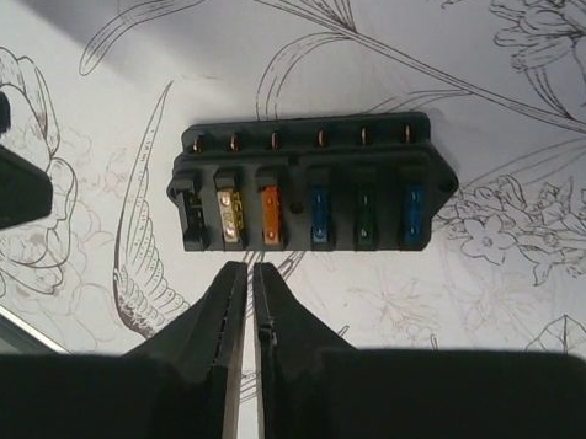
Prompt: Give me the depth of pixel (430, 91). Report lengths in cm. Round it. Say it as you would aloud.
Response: Eighteen centimetres.

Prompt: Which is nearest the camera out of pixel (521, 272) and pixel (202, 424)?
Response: Pixel (202, 424).

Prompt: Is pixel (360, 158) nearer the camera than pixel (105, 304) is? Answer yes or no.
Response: Yes.

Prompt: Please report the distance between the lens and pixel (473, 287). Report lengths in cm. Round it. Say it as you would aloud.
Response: Twenty-one centimetres.

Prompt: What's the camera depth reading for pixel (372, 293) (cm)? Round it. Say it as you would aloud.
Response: Twenty-one centimetres.

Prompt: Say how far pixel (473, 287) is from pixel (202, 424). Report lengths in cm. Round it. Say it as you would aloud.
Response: Seventeen centimetres.

